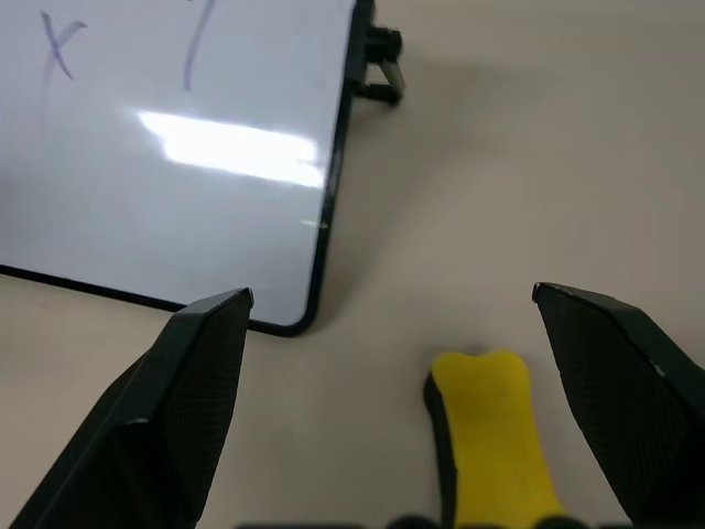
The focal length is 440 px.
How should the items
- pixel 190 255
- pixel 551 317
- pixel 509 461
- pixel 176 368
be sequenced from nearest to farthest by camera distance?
pixel 176 368, pixel 551 317, pixel 509 461, pixel 190 255

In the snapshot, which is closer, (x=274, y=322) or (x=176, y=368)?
(x=176, y=368)

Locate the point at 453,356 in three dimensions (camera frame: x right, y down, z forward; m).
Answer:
(0.042, 0.037, 0.172)

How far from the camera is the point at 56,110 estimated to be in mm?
207

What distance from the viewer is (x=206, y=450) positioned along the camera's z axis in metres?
0.074

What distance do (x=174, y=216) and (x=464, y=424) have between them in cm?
15.4

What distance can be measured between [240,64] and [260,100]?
0.019 meters

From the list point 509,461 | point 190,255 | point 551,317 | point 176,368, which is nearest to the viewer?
point 176,368

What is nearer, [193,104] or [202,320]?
[202,320]

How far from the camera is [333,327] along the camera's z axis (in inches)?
7.57

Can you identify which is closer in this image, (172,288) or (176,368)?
(176,368)

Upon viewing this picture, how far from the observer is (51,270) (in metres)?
0.213

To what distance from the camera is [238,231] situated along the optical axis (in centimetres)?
19.6

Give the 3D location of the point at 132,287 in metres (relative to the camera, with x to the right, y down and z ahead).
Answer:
(-0.102, 0.011, 0.206)

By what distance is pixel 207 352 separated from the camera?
0.246 ft

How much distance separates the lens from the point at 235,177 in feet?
0.638

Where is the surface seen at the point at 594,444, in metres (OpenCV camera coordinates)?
(0.046, 0.034, 0.080)

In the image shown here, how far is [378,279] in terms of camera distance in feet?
0.656

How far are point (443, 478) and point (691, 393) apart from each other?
120 mm

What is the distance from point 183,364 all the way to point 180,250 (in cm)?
14.6

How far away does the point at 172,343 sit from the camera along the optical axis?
2.77 inches

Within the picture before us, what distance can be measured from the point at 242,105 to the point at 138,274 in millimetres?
93

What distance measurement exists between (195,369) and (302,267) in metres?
0.123
